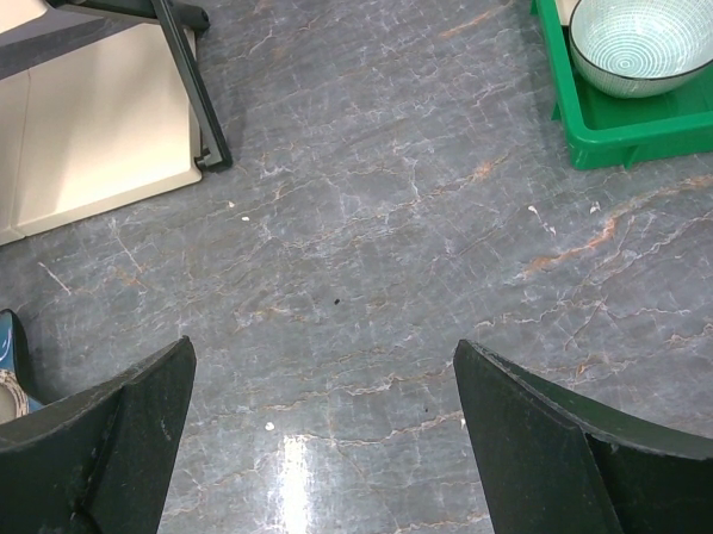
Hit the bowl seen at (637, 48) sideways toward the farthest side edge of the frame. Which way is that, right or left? left
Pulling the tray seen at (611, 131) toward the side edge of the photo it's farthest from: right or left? left
